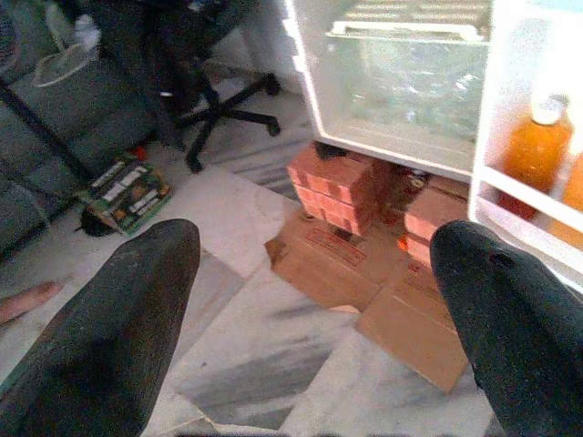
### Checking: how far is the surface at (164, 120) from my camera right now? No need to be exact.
114 cm

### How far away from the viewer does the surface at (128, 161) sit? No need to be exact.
128 cm

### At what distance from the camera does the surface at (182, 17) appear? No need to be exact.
102 cm

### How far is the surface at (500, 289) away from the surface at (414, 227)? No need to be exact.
74 cm

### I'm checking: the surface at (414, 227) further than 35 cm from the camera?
Yep

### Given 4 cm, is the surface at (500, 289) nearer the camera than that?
Nope

